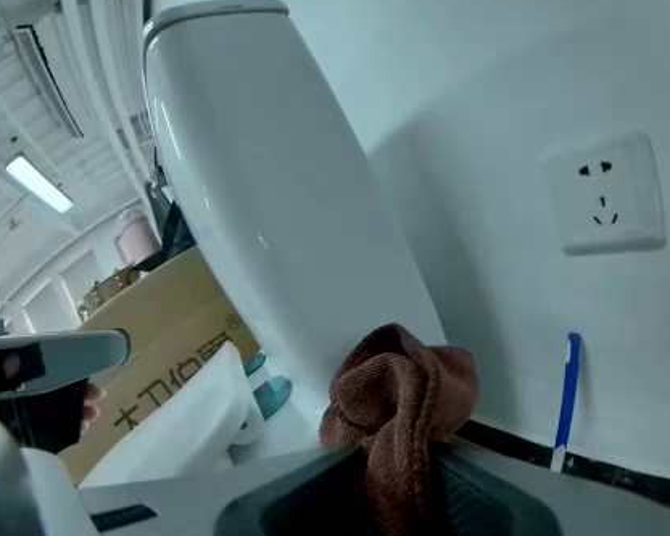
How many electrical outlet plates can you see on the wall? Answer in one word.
One
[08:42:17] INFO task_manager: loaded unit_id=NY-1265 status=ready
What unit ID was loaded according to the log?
The loaded unit ID was NY-1265.
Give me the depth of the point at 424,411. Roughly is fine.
7 cm
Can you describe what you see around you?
I see a tall, glossy white fixture that looks like a toilet tank, tilted in my view against a pale wall. A brown cloth is held between my dark gripper fingers, and a blue and white stick-like object leans near the bottom of the wall. On the left there is a big cardboard box with dark characters on it, below a white ceiling with a lit rectangular lamp.
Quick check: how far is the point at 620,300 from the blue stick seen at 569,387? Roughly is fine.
10 cm
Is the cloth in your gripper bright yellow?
No, it's brown.
